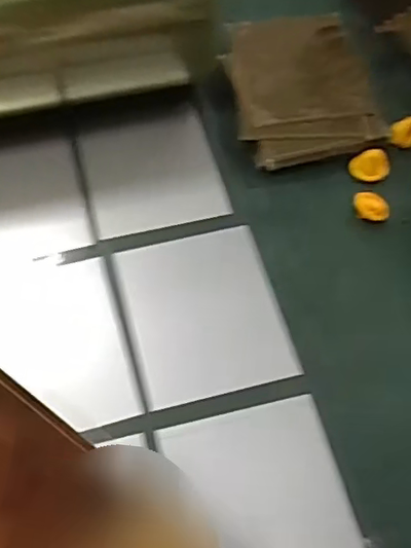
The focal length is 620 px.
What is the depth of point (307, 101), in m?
0.410
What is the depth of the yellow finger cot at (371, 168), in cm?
38.4
